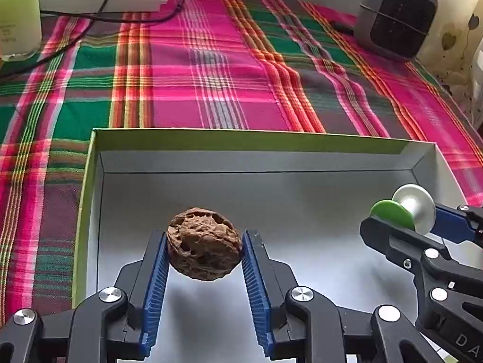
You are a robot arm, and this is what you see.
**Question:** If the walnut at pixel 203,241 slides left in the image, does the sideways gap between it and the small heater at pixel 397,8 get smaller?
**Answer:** No

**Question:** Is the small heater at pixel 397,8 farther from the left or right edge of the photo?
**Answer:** Left

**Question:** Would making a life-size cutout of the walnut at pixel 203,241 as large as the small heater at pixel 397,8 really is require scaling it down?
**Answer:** No

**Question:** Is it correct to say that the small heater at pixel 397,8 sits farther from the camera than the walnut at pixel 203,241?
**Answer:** Yes

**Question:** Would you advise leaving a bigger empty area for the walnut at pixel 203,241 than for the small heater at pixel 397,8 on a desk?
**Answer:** No

